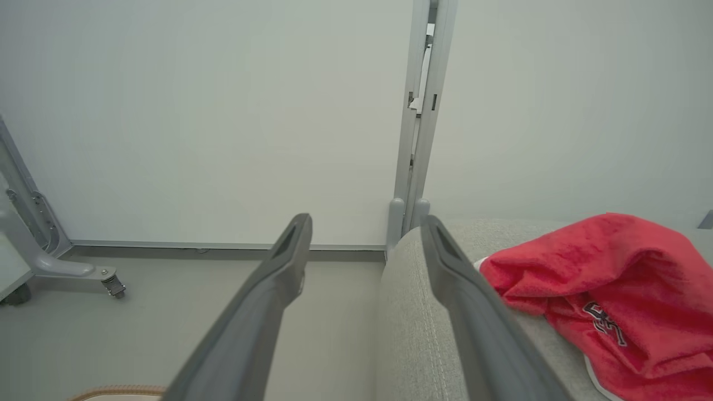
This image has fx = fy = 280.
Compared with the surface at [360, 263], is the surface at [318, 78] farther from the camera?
No
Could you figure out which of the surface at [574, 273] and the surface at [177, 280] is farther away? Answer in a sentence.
Of the surface at [574, 273] and the surface at [177, 280], the one with the larger depth is the surface at [177, 280].
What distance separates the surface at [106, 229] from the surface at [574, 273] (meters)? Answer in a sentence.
A string stretched from the surface at [106, 229] to the surface at [574, 273] would measure 1.03m.
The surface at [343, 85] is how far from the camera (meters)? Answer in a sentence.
The camera sees the surface at [343, 85] at a depth of 0.58m.
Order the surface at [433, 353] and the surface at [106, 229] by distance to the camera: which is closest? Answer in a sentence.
In the depth comparison of the surface at [433, 353] and the surface at [106, 229], the closer one is the surface at [433, 353].
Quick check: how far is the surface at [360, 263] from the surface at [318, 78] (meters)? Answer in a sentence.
Between the surface at [360, 263] and the surface at [318, 78], the distance is 0.52m.
